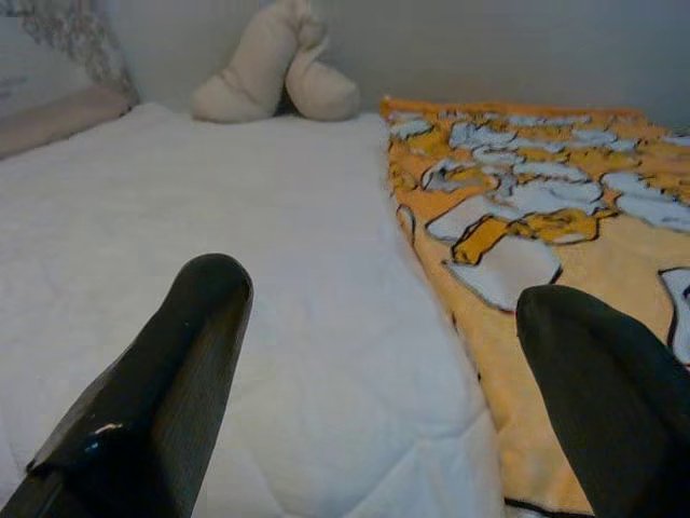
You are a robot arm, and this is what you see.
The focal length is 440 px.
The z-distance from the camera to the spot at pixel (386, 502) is 0.309 metres.
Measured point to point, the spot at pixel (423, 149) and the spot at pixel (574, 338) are 0.891 metres apart.
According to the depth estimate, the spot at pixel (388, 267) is 0.532 metres from the camera.
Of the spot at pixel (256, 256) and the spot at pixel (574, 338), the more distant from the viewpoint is the spot at pixel (256, 256).
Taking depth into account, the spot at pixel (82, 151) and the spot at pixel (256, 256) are 0.647 metres apart.
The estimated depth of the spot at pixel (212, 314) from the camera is 0.081 metres.
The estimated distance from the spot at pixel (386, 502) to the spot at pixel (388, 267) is 0.276 metres.
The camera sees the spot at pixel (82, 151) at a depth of 0.957 metres.
